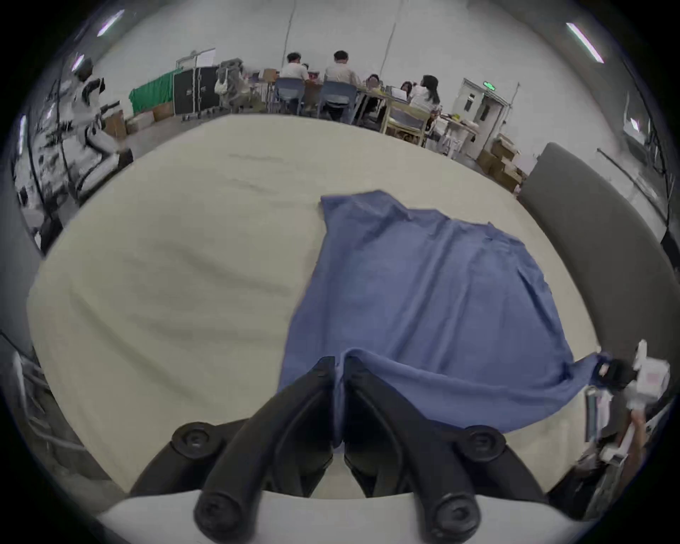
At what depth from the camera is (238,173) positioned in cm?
42.3

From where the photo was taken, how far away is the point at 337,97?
202.0 cm

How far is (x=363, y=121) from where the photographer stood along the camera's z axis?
3.339 m

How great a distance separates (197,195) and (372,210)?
1.236 feet

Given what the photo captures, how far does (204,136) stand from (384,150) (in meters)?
0.787

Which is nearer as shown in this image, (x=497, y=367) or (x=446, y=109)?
(x=497, y=367)

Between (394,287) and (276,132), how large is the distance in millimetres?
805

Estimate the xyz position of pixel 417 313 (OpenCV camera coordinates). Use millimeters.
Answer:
(106, 56, 260)

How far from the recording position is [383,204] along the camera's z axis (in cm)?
39.0

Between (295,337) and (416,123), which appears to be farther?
(416,123)

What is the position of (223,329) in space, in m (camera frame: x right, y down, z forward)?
(-0.140, 0.068, 0.209)

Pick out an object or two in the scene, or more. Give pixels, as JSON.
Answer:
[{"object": "dark grey headboard", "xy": [589, 239]}]

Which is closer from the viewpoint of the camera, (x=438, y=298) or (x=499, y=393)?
(x=499, y=393)

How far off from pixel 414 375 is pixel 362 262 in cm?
17.9

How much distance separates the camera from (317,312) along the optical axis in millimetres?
238

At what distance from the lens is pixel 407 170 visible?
0.629 metres

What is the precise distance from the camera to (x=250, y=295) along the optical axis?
0.243 m

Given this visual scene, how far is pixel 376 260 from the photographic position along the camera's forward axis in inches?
12.15
